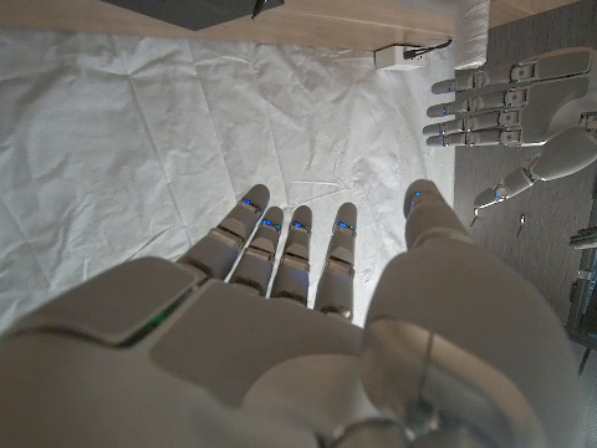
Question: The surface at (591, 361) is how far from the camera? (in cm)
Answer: The camera is 144.1 cm from the surface at (591, 361).

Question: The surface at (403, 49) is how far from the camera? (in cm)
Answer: The camera is 72.0 cm from the surface at (403, 49).

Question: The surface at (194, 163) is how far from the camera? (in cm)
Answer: The camera is 56.5 cm from the surface at (194, 163).

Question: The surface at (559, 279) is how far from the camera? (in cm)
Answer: The camera is 155.3 cm from the surface at (559, 279).

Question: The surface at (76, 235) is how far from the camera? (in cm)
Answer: The camera is 49.1 cm from the surface at (76, 235).

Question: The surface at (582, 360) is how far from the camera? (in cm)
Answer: The camera is 145.9 cm from the surface at (582, 360).

